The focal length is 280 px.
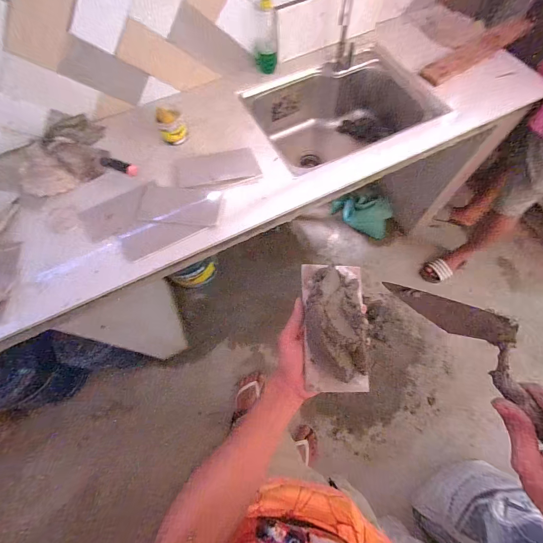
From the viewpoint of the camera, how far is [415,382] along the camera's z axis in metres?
1.335

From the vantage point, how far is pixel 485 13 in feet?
3.290

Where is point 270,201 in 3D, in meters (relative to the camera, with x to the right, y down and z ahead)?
(-0.002, -0.189, 0.760)

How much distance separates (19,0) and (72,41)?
10.4cm

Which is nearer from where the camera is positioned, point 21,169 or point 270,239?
point 21,169

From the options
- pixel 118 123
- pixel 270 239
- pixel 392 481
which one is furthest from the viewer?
pixel 270 239

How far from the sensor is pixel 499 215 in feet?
4.250

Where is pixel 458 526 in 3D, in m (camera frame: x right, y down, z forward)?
(0.614, 0.838, 0.921)

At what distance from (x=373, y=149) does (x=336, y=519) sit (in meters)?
0.853

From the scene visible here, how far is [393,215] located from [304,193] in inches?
36.99

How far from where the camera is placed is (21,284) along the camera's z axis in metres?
0.628

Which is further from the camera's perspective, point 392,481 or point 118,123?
point 392,481

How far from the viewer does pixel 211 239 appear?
0.704m

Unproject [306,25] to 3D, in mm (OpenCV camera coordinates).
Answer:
(111, -779, 889)

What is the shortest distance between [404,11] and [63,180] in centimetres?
130.8

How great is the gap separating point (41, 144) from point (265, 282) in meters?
1.211

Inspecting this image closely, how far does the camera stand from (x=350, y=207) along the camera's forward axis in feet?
5.200

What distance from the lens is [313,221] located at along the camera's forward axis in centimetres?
170.7

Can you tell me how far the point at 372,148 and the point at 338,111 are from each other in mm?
378

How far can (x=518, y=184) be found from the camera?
3.791 ft

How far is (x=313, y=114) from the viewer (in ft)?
3.520

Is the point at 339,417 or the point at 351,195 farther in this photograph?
the point at 351,195

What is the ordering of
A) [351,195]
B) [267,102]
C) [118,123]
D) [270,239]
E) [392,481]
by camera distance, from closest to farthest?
1. [118,123]
2. [267,102]
3. [392,481]
4. [351,195]
5. [270,239]
